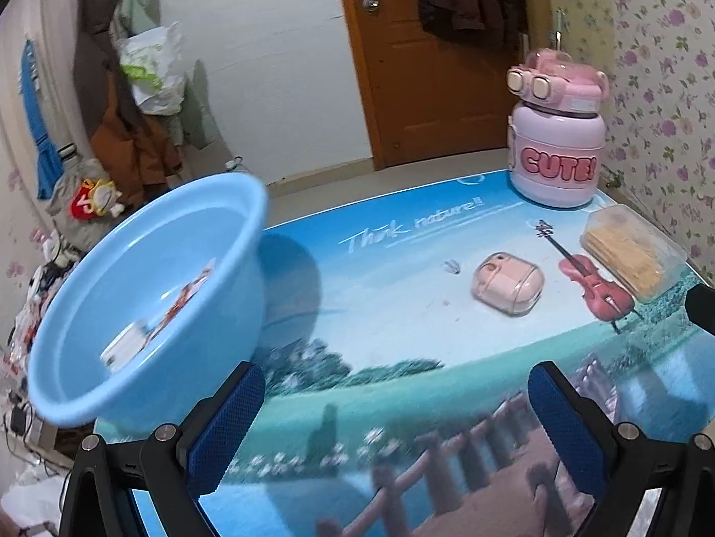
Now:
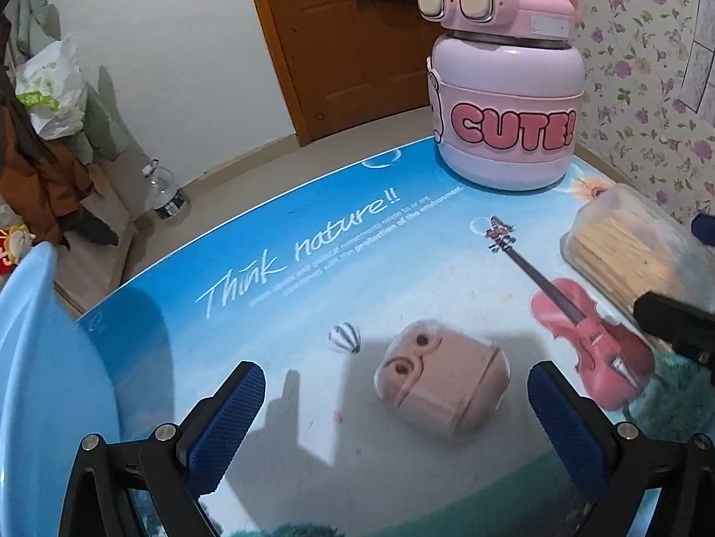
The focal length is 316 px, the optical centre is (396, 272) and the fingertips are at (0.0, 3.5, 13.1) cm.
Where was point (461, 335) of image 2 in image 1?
[519, 259]
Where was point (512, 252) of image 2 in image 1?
[550, 238]
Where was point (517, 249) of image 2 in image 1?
[553, 237]
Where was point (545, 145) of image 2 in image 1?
[575, 177]
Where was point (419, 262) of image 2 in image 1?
[495, 237]
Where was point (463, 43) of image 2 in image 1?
[531, 111]
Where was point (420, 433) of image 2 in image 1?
[494, 310]
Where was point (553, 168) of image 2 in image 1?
[581, 195]
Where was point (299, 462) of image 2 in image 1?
[419, 325]
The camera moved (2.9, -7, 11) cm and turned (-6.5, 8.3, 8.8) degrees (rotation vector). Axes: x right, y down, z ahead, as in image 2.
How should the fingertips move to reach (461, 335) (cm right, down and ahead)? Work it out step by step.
Match in image 1: (519, 259)
Lens distortion: small
Without the rotation = (519, 259) rotated by (6.5, -8.3, -8.8) degrees = (464, 209)
Parallax in y = 209 - 335 = -126 px
Pixels from centre = 209 - 272 = -63 px
Depth = (focal length · move down - pixels from centre · move ahead) / parallax = (316 · (-7) - (-63) · 11) / (-126) = (-2212 - (-693)) / (-126) = -1519 / (-126) = 12.1 cm
Right of the camera = (x - centre x) · depth / focal length = (461 - 396) · 12.1 / 316 = 2.5 cm
Down from the camera = (y - centre y) · depth / focal length = (335 - 272) · 12.1 / 316 = 2.4 cm
From the fingertips = (right, down, depth) - fingertips = (2.5, 2.4, 12.1) - (0.0, 3.5, 13.1) = (2.5, -1.1, -1.0) cm
Is that point where the fingertips would close? maybe
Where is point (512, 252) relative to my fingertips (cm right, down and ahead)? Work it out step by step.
Match in image 1: (550, 238)
Lens distortion: too large to triangulate
Depth ≈ 17.2 cm
Right of the camera ≈ 6.7 cm
Down from the camera ≈ -1.1 cm
From the fingertips = (right, down, depth) - fingertips = (6.7, -1.1, 17.2) - (0.0, 3.5, 13.1) = (6.7, -4.6, 4.1) cm
Is that point where the fingertips would close? no
